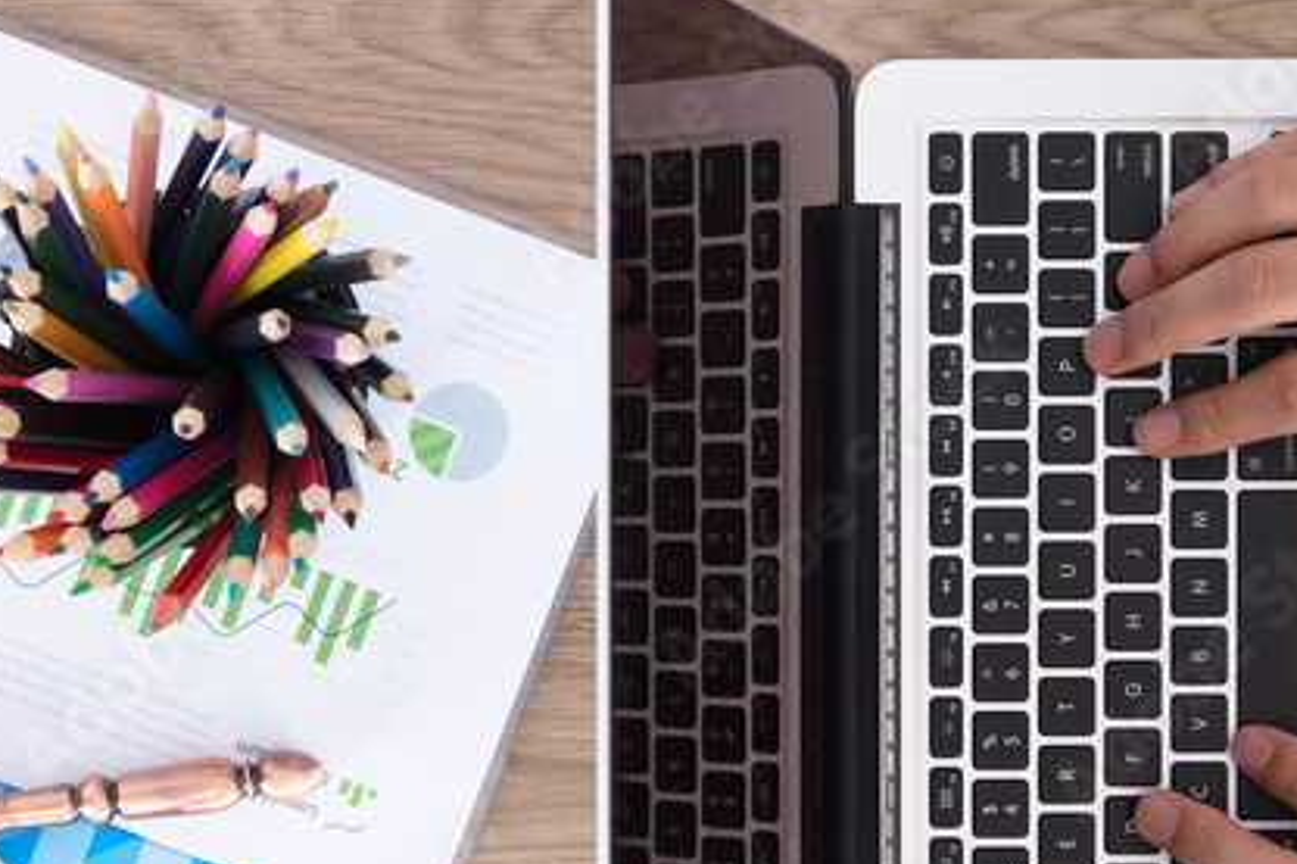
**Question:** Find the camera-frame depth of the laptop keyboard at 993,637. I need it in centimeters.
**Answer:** approx. 68.1 cm

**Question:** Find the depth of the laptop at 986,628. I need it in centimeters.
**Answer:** approx. 68.1 cm

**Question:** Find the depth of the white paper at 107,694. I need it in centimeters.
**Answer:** approx. 71.0 cm

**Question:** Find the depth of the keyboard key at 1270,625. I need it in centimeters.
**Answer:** approx. 68.2 cm

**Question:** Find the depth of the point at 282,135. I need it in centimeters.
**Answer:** approx. 70.9 cm

